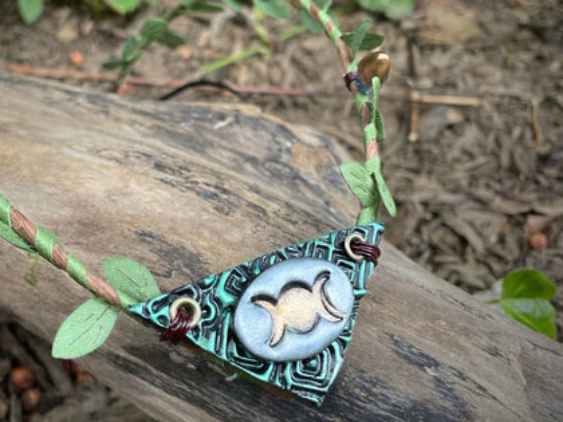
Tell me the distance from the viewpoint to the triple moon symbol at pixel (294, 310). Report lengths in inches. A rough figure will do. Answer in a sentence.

From the lens, the triple moon symbol at pixel (294, 310) is about 9 inches away.

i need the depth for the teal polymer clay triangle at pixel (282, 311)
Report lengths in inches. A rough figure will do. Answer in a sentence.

From where the picture was taken, the teal polymer clay triangle at pixel (282, 311) is about 9 inches away.

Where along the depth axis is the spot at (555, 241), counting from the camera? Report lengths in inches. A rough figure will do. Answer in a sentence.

Looking through the camera, the spot at (555, 241) is about 13 inches away.

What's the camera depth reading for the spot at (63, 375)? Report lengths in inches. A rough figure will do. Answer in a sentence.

The picture puts the spot at (63, 375) at a depth of 12 inches.

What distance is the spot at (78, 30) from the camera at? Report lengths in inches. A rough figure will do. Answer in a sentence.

The scene depth at the spot at (78, 30) is 16 inches.

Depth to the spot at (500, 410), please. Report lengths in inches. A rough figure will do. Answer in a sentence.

From the lens, the spot at (500, 410) is about 9 inches away.

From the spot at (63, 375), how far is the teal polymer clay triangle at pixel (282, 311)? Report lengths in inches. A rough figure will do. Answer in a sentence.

Measured in 3D, the distance from the spot at (63, 375) to the teal polymer clay triangle at pixel (282, 311) is 4 inches.

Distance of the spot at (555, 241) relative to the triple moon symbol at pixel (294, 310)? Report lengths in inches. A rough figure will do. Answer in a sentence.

The straight-line distance between the triple moon symbol at pixel (294, 310) and the spot at (555, 241) is 6 inches.

